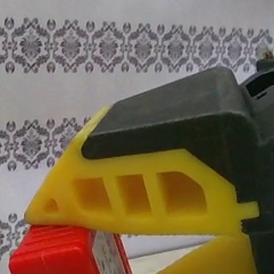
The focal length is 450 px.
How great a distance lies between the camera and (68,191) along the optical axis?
0.109 meters

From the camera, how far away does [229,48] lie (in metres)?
0.785

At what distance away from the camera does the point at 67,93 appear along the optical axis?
0.638m

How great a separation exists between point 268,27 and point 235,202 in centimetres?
78.5

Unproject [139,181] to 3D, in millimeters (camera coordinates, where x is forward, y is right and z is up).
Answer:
(102, 0, -10)

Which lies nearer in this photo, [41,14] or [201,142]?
[201,142]

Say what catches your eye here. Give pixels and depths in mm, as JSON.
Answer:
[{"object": "red padlock", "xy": [69, 271], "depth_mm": 104}]

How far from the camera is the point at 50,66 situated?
24.26 inches

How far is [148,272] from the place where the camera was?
695 mm

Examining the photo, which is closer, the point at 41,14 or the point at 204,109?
the point at 204,109

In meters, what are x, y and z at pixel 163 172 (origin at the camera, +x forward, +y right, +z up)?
(0.095, 0.005, -0.007)

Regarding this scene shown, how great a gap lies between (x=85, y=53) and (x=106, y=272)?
1.825 feet

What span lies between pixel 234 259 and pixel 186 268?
1.4 centimetres

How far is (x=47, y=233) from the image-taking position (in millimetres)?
113

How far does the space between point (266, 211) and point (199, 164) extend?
0.015 metres

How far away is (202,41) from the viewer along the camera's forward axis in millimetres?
754

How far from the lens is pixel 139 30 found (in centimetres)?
68.6

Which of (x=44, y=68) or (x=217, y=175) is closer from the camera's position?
(x=217, y=175)
